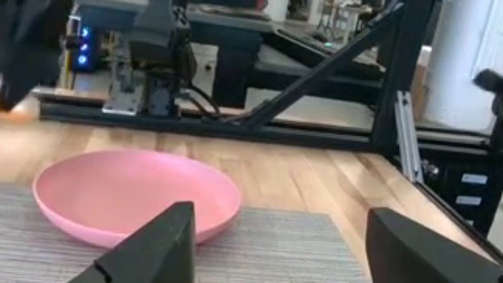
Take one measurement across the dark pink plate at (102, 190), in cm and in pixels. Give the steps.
True span ≈ 18.7 cm
Edges: (40, 202), (239, 192)
Span in the image = √((239 - 40)² + (202 - 192)²) = 199 px
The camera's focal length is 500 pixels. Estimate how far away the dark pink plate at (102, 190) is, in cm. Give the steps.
Depth = focal length × true span / span in the image = 500 × 18.7 / 199 = 47.0 cm
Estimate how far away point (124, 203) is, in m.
0.495
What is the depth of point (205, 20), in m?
0.832
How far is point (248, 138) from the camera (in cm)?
76.6
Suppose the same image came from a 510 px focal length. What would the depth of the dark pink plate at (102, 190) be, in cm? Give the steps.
Depth = focal length × true span / span in the image = 510 × 18.7 / 199 = 47.9 cm
